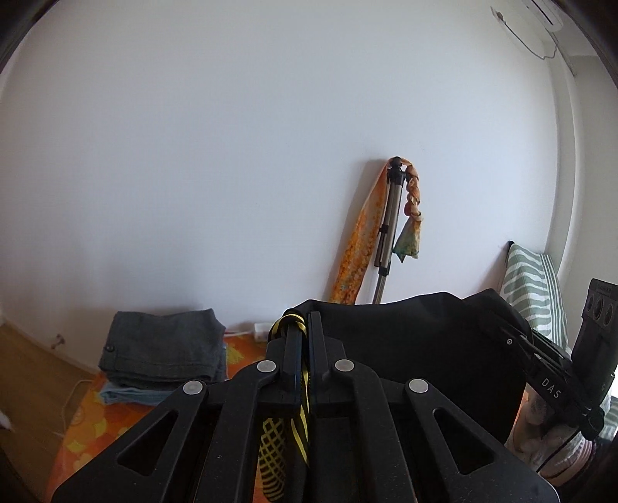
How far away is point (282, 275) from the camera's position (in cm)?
57.6

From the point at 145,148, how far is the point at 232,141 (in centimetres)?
21.3

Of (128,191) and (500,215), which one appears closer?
(128,191)

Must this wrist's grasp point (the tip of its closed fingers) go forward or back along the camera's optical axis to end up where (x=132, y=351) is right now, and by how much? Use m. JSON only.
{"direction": "forward", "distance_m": 0.203}

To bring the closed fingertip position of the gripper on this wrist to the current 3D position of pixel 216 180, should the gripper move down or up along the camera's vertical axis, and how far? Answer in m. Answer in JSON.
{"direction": "up", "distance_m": 0.201}

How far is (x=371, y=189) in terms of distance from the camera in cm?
51.3

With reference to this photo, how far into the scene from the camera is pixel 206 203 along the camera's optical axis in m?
0.488

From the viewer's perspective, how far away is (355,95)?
0.458 meters

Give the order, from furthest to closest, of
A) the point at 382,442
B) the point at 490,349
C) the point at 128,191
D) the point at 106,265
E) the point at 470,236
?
the point at 470,236 > the point at 106,265 > the point at 128,191 > the point at 490,349 > the point at 382,442

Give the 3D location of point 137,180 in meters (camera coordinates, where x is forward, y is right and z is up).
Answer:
(0.435, -0.391, 0.179)

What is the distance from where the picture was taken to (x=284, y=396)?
67 mm

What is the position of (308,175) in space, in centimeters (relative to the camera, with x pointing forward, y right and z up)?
(50.8, 0.8, 18.1)

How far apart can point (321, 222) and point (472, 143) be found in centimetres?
55.0

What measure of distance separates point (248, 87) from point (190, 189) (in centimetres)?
26.3

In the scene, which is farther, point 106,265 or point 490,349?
point 106,265

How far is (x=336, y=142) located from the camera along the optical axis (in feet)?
1.615

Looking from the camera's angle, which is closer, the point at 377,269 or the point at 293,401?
the point at 293,401

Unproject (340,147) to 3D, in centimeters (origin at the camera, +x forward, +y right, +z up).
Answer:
(49.9, 8.1, 24.8)

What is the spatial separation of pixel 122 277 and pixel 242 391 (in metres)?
0.641

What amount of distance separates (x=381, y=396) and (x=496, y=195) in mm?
892

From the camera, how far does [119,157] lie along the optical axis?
15.94 inches

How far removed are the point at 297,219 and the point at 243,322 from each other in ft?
0.984

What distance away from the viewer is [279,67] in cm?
40.9

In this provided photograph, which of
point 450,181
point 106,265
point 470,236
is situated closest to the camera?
point 106,265

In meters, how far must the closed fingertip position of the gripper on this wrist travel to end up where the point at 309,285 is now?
0.469

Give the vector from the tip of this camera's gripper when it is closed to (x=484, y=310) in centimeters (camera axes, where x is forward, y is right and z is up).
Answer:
(2.5, 15.3, -1.1)

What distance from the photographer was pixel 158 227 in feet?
1.582
